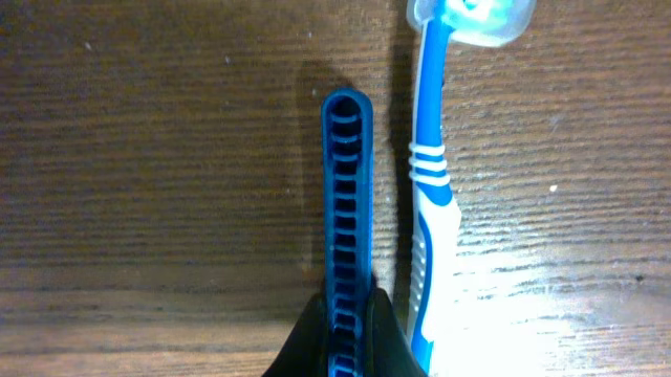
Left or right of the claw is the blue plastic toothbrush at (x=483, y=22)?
Confirmed: right.

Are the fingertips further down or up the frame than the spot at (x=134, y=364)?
In the frame, the fingertips appear further up.

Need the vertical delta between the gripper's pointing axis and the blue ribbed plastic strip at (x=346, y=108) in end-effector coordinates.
5.5 cm up.

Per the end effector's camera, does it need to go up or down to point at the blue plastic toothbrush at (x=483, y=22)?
In the picture, up.

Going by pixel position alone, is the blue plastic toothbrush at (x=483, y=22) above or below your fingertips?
The blue plastic toothbrush at (x=483, y=22) appears above the fingertips in the image.

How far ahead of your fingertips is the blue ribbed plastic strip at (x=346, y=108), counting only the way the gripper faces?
The blue ribbed plastic strip at (x=346, y=108): 1.0 cm.

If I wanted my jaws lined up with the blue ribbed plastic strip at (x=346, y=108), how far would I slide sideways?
0.3 cm right, approximately.

